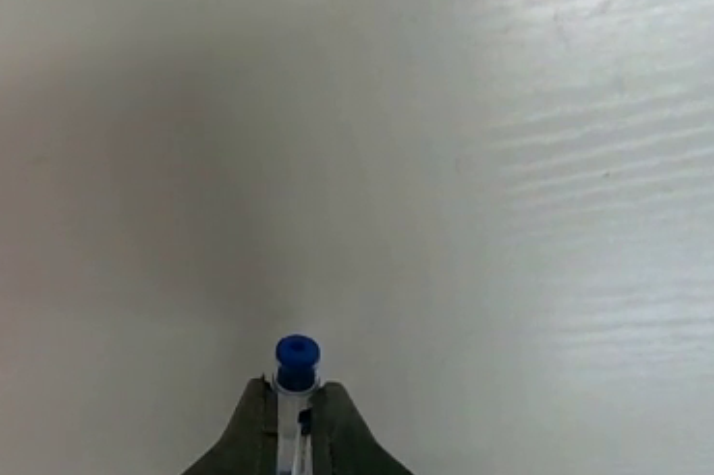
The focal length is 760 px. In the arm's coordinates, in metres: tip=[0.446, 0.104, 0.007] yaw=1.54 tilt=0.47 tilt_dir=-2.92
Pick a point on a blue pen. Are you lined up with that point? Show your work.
Blue pen: at (294, 383)
Spot straight below the gripper: (311, 342)
Offset right in the image ≈ 0.001 m
Offset up in the image ≈ 0.008 m (measured parallel to the ground, though from here the point appears below the landing spot)
Image right, in the arm's axes = (cos(yaw), sin(yaw)) = (cos(1.54), sin(1.54)) = (0.031, 1.000)
Image up, in the arm's axes = (-sin(yaw), cos(yaw)) = (-1.000, 0.031)
Move = offset right * image right + offset up * image up = 0.001 * (0.031, 1.000) + 0.008 * (-1.000, 0.031) = (-0.008, 0.001) m
Target = tip + move = (0.446, 0.104) + (-0.008, 0.001) = (0.438, 0.105) m
Distance to move = sqrt((-0.008)^2 + 0.001^2) = 0.008 m
Lined up (within 0.02 m)? 0.008 < 0.02, so yes
